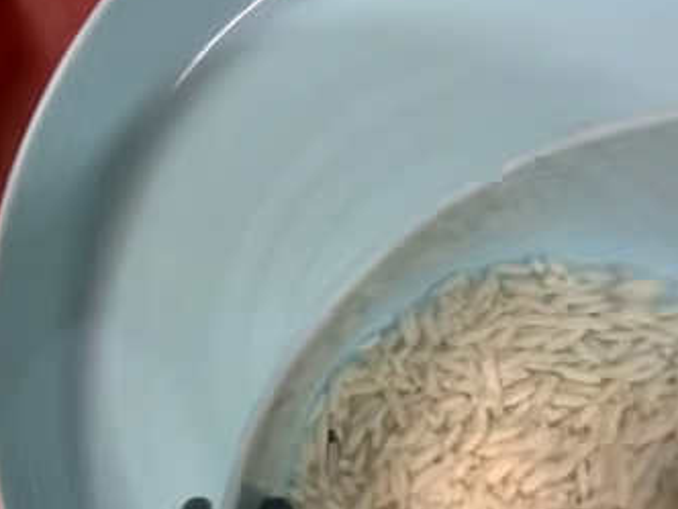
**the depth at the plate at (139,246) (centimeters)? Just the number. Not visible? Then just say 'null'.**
11.9

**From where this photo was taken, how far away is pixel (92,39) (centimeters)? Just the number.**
10.5

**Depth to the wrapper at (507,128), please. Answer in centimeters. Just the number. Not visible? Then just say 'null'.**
null

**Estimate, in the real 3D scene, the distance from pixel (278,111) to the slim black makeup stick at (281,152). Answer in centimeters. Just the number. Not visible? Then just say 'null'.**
null

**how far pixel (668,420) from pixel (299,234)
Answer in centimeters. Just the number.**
7.3

